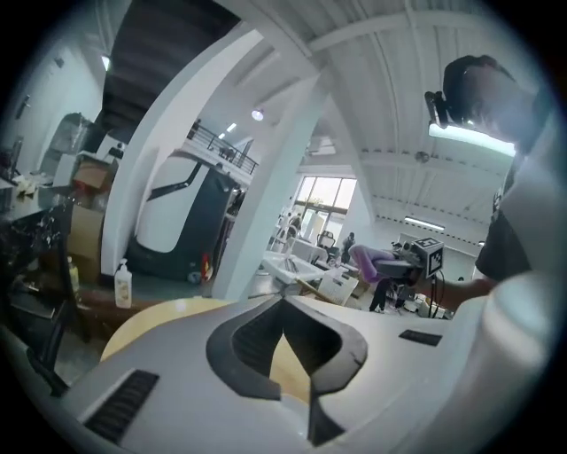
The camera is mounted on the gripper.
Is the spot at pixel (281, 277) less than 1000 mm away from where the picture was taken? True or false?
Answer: true
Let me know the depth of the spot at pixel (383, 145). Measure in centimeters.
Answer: 166.2 cm
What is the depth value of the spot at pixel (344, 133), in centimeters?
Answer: 159.8 cm
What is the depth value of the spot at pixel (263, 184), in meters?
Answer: 0.789 m
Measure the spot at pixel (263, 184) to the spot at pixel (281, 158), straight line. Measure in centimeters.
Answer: 23.7 cm
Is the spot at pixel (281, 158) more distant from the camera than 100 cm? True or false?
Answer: false
